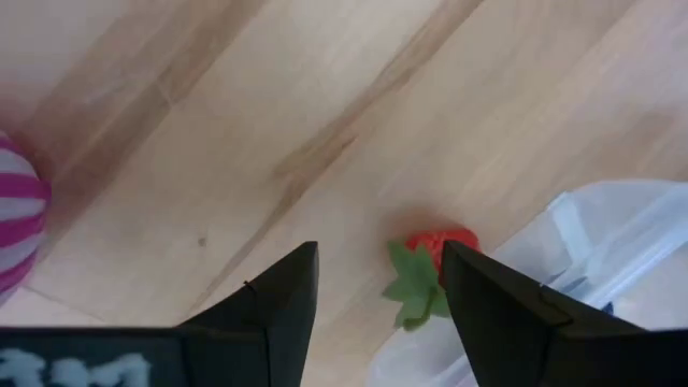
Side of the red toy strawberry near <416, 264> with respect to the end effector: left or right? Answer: My answer: right.
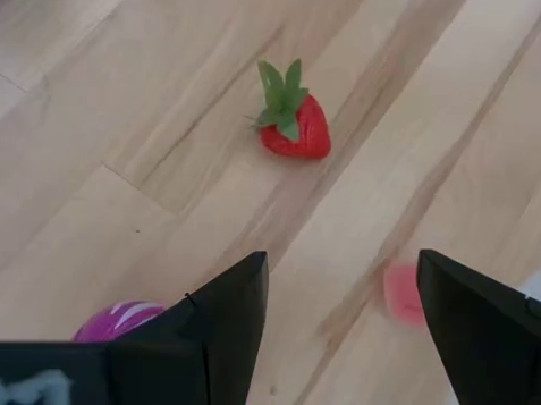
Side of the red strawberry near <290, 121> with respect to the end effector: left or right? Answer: My answer: left.
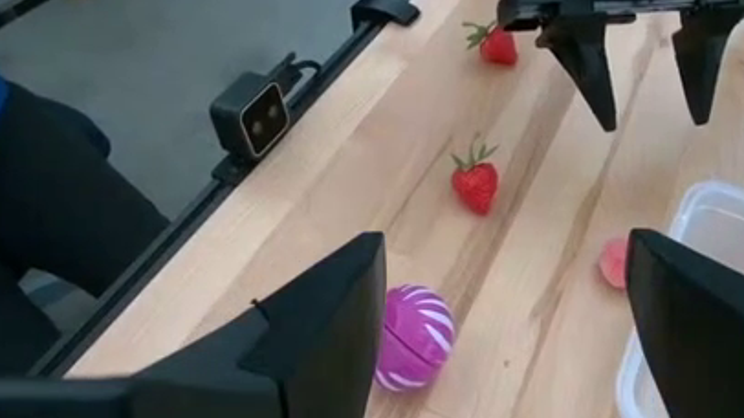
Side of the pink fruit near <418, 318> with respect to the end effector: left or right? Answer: My answer: left.
